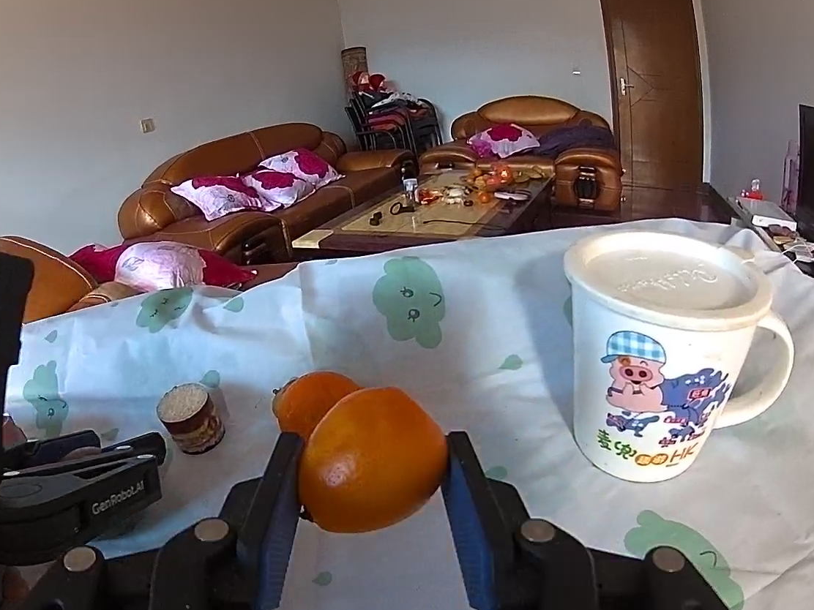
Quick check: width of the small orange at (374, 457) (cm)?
3.9

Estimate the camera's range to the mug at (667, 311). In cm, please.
13.2

